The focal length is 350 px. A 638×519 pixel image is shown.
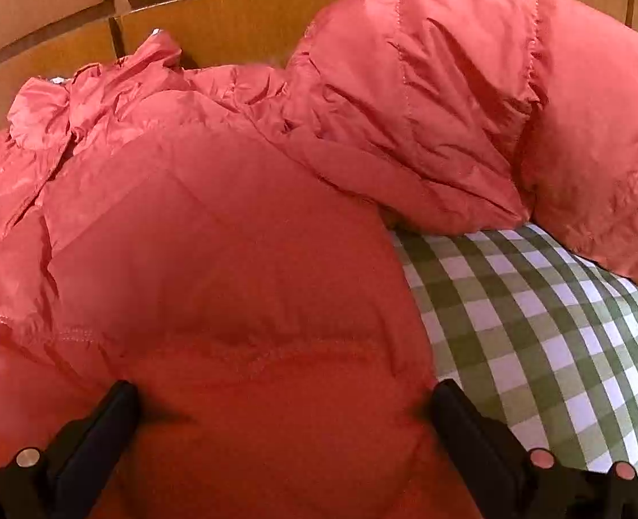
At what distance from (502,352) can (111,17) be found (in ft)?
1.560

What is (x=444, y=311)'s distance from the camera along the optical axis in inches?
5.51

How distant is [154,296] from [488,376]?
5.10 inches

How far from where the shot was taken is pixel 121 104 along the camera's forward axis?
23.1 cm

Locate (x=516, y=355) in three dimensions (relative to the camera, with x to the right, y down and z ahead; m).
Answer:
(0.083, 0.037, 0.124)

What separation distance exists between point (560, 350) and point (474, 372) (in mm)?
50

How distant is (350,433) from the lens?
0.301ft

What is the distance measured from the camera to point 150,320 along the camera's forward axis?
11.1cm

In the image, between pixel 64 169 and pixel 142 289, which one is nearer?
pixel 142 289

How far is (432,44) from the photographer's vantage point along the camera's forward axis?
0.461 ft

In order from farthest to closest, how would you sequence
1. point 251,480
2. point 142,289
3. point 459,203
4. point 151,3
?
point 151,3 > point 459,203 > point 142,289 > point 251,480

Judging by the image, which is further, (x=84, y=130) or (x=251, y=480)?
(x=84, y=130)

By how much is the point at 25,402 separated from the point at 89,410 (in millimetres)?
27

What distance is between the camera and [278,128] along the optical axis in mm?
195

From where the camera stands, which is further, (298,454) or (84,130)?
(84,130)

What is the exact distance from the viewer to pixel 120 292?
115 millimetres

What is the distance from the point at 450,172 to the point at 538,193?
0.195 feet

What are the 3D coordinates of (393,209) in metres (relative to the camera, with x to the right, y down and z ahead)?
(0.036, -0.025, 0.167)

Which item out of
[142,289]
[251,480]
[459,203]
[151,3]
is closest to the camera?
[251,480]

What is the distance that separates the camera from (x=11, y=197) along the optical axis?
7.28 inches

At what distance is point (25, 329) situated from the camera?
0.105 m

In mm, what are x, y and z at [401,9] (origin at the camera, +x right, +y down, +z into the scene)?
(46, -128, 142)

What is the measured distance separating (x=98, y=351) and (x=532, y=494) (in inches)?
5.41
